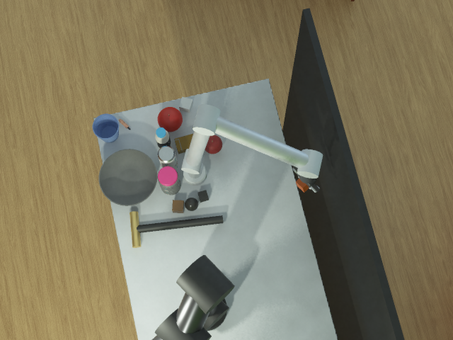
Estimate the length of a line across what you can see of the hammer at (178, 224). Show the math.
Actual span ≈ 28.6 cm
Edges: (130, 229), (223, 221)
Span in pixels = sqrt((223 - 130)^2 + (229 - 221)^2) = 93 px
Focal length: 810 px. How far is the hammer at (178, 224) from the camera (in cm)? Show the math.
Distance = focal length * actual span / span in pixels = 810 * 28.6 / 93 = 249.1 cm
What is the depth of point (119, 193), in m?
2.549
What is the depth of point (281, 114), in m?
3.371
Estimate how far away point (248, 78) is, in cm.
341.5
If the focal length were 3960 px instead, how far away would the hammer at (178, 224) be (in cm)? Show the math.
Distance = focal length * actual span / span in pixels = 3960 * 28.6 / 93 = 1217.8 cm
